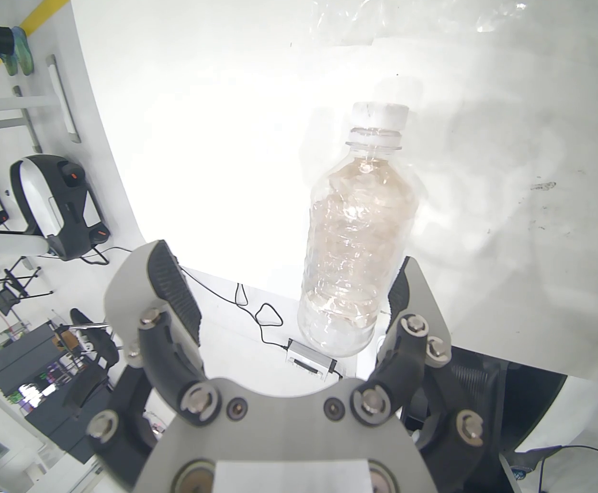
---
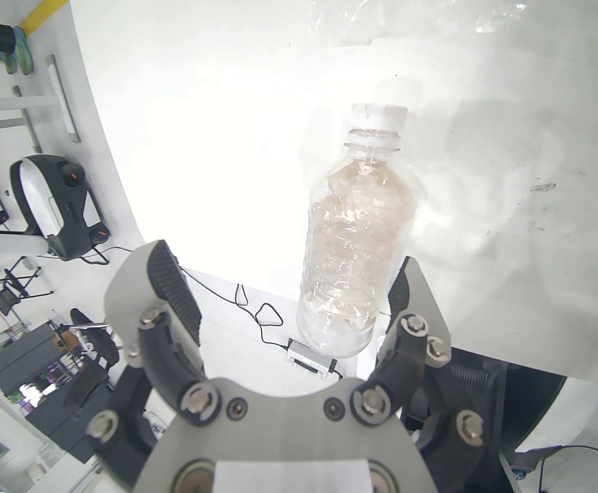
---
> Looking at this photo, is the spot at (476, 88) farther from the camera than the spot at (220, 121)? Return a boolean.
false
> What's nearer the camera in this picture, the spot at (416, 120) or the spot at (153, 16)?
the spot at (416, 120)
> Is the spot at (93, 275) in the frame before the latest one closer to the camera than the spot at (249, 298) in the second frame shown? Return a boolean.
false
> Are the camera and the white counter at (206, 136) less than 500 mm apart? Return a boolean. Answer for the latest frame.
true
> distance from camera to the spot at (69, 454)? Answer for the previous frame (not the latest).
3133 mm
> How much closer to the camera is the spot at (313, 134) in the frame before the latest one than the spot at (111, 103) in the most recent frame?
65 mm
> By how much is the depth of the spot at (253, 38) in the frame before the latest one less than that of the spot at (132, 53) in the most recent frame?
41 mm
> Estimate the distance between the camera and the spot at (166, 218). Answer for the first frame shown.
295 mm
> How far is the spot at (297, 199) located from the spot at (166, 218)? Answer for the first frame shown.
196 mm
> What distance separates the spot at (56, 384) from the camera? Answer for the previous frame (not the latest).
3419 mm
